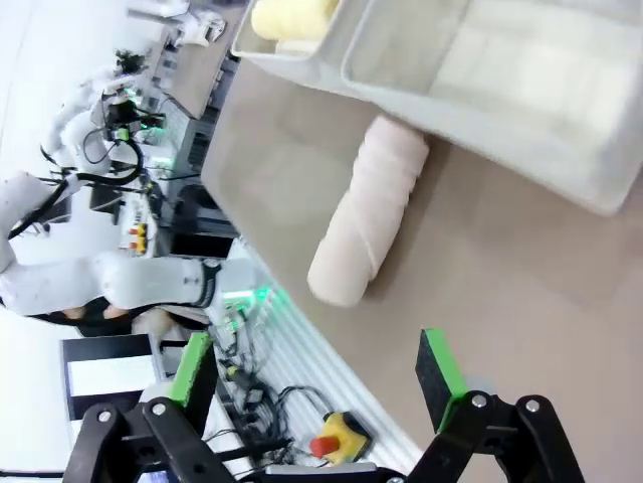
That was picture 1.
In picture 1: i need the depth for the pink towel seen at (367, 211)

Approx. 38.0 cm.

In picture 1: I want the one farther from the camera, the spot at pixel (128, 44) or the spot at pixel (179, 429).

The spot at pixel (128, 44).

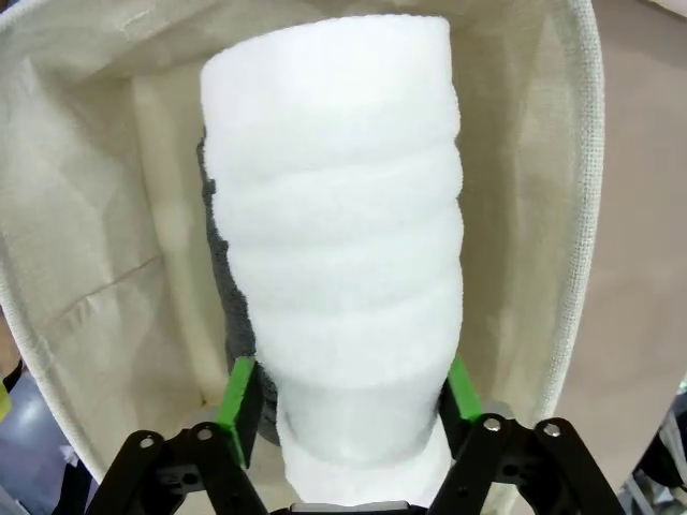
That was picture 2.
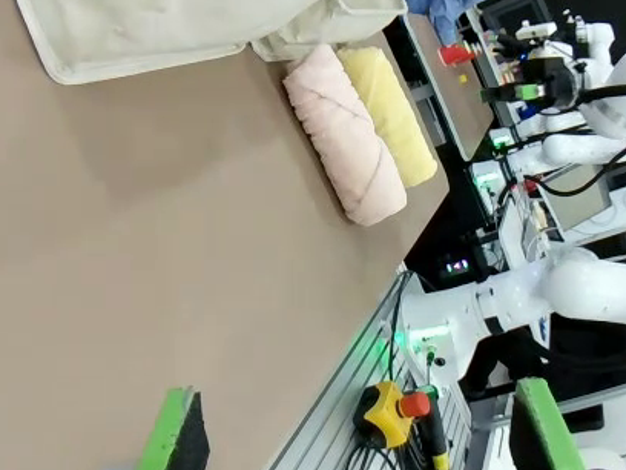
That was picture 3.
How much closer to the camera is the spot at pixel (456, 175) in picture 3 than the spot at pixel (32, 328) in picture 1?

36.0 cm.

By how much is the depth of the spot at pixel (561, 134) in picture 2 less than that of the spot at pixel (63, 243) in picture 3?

21.1 cm.

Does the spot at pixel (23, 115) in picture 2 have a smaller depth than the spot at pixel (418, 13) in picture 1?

Yes.

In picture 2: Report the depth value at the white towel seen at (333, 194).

Approx. 8.6 cm.

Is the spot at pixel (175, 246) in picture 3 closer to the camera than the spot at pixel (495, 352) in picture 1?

No.

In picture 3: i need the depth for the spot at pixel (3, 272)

Approx. 28.1 cm.

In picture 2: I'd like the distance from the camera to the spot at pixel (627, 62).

Approx. 20.1 cm.

